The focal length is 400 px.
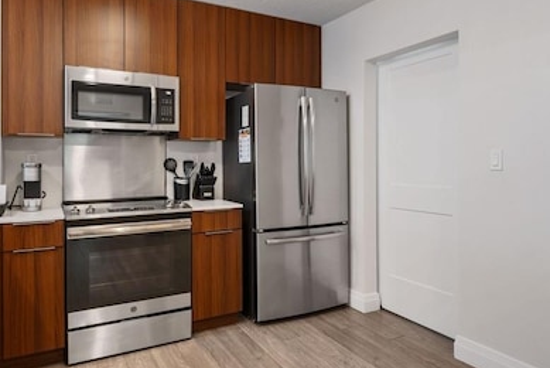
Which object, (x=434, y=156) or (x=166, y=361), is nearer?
(x=166, y=361)

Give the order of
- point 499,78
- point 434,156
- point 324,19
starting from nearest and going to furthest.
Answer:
point 499,78 < point 434,156 < point 324,19

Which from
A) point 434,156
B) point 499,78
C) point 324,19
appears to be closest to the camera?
point 499,78

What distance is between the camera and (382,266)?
342cm

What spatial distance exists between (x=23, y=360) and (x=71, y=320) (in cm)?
34

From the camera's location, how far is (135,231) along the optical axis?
8.33 feet

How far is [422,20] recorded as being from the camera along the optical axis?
9.17ft

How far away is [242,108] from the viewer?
3.13m

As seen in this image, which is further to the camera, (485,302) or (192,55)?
(192,55)

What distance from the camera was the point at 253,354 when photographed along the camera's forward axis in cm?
259

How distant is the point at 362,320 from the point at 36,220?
2.43 m

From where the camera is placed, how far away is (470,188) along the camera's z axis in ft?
8.30

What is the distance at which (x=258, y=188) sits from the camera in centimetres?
299

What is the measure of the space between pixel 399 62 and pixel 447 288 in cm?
175

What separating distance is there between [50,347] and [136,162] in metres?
1.40

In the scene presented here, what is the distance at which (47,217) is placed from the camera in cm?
235

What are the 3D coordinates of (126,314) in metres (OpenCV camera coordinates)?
(-0.96, 0.84, 2.55)

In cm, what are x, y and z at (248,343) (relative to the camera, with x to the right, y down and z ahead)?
(-19, 109, 275)

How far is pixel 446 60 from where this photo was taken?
2.84 metres

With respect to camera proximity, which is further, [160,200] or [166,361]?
[160,200]

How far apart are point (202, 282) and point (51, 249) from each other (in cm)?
103

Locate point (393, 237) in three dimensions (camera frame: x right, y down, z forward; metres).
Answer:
(0.97, 0.43, 3.31)

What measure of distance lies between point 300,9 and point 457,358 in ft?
9.32
